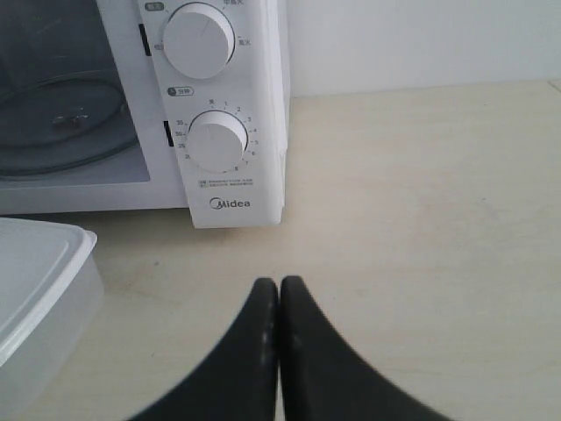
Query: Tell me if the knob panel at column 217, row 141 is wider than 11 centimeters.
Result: nope
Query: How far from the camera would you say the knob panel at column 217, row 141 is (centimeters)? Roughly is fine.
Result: 32
